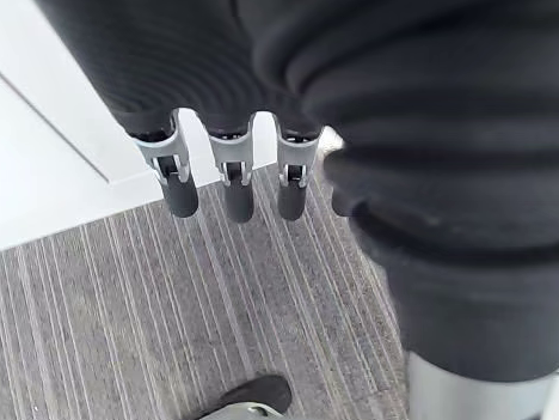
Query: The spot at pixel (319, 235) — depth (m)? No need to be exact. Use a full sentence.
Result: Along the camera's viewing axis, the spot at pixel (319, 235) is 0.57 m out.
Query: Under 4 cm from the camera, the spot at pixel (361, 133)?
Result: no
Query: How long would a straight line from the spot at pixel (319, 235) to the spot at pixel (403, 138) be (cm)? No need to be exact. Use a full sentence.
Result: The direct distance between the spot at pixel (319, 235) and the spot at pixel (403, 138) works out to 52 cm.
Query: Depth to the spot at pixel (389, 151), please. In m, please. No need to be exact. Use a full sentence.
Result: The spot at pixel (389, 151) is at a depth of 0.06 m.
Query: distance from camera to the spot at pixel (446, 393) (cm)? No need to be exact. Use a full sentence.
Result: In camera coordinates, the spot at pixel (446, 393) has a depth of 7 cm.
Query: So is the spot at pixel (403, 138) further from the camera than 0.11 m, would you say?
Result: no
